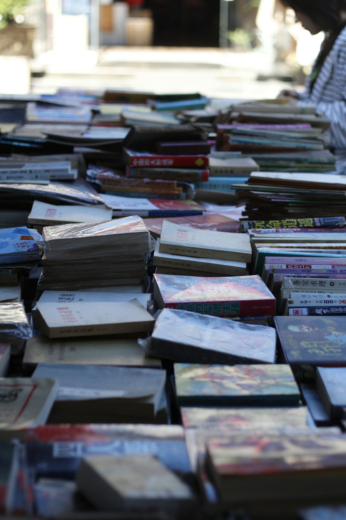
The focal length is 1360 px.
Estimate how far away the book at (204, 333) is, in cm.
246.2
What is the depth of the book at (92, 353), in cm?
245.9
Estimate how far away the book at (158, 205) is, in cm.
299.9
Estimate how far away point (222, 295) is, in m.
2.556
